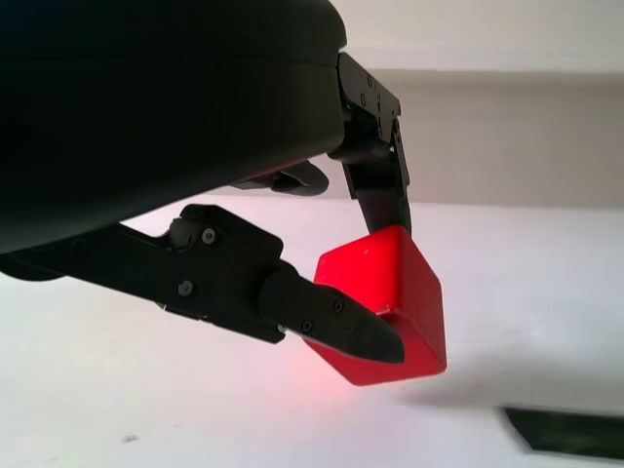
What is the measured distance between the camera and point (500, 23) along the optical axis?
41.6cm

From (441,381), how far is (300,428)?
7.7cm

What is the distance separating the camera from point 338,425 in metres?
0.173

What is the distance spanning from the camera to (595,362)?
211mm

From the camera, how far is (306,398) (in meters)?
0.187

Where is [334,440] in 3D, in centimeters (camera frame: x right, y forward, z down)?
(1.0, 16.6, 9.2)

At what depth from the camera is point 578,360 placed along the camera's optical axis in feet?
0.695

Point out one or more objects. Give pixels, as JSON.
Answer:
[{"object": "red block", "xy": [384, 303]}]

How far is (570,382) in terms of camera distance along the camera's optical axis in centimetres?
19.8

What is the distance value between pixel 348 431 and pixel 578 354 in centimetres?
14.4

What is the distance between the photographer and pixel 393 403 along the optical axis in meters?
0.185

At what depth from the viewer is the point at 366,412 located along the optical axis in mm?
180

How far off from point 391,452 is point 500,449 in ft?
0.156

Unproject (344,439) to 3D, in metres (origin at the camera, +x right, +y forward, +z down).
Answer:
(0.015, 0.167, 0.092)
